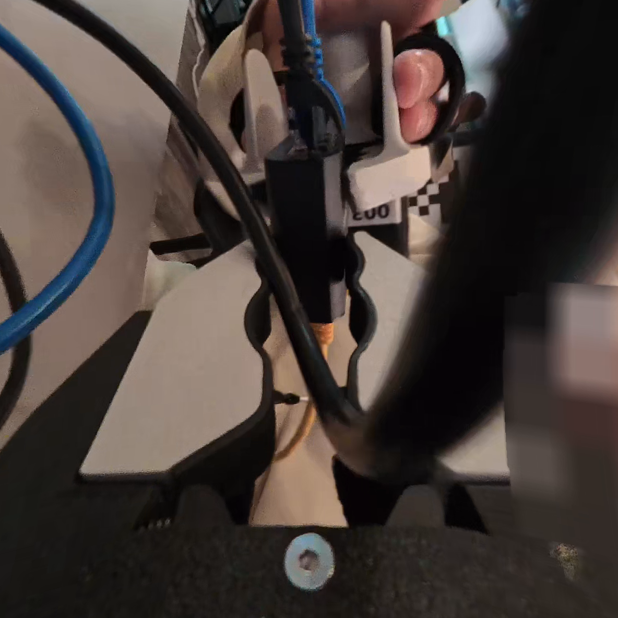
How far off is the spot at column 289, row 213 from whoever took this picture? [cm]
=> 11.2 cm
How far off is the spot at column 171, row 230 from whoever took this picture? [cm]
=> 164.6 cm
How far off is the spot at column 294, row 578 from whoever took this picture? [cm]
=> 5.2 cm
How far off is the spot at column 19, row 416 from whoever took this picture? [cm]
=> 22.2 cm
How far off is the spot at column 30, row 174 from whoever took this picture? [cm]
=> 23.5 cm
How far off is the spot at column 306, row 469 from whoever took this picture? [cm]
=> 40.9 cm
